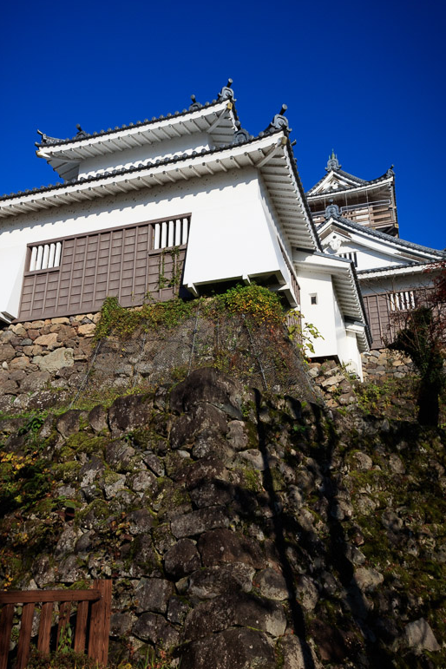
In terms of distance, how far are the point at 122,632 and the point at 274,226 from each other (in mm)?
9978

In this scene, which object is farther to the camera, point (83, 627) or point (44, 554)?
point (44, 554)

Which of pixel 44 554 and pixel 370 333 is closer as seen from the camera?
pixel 44 554

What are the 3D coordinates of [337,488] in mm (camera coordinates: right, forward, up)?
(1684, 8041, -2267)

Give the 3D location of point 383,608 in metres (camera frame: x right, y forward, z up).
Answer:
(2.01, 6.95, -3.46)

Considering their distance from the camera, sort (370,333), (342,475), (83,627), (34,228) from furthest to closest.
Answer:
(370,333) → (34,228) → (342,475) → (83,627)

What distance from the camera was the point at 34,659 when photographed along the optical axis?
16.8ft

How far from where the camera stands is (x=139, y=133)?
635 inches

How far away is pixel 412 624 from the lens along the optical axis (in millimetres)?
6840

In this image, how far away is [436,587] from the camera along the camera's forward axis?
734 cm

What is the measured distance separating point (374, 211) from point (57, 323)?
75.0ft

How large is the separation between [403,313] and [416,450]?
10.5 meters

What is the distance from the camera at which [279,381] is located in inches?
389

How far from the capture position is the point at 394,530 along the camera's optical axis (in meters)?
7.80

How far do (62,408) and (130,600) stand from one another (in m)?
4.65

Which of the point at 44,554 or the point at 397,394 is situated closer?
the point at 44,554

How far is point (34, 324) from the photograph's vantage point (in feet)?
44.8

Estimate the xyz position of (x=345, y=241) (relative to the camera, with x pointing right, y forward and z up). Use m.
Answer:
(5.47, 24.24, 4.17)

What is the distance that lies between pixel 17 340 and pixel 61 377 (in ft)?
6.33

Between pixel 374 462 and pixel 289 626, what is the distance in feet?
10.3

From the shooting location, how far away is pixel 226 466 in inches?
284

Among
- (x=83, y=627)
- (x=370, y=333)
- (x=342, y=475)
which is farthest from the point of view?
(x=370, y=333)

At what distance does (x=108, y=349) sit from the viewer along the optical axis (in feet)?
39.0
